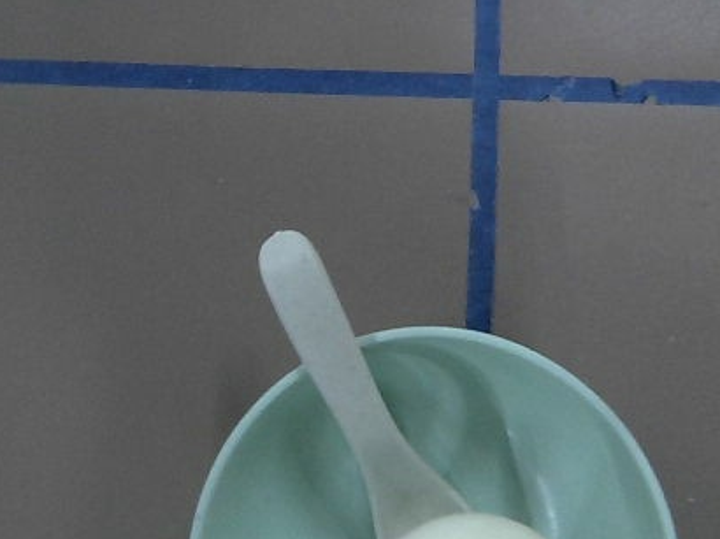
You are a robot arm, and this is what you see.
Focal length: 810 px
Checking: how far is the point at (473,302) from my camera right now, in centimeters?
Roughly 29.3 cm.
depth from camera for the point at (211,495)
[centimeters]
The depth is 24.0 cm.
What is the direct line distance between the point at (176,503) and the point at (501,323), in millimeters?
I'd say 131 mm.
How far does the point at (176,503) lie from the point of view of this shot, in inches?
Maybe 11.7 in.
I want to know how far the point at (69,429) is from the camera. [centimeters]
I'd estimate 30.4 cm.
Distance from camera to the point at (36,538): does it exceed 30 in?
no
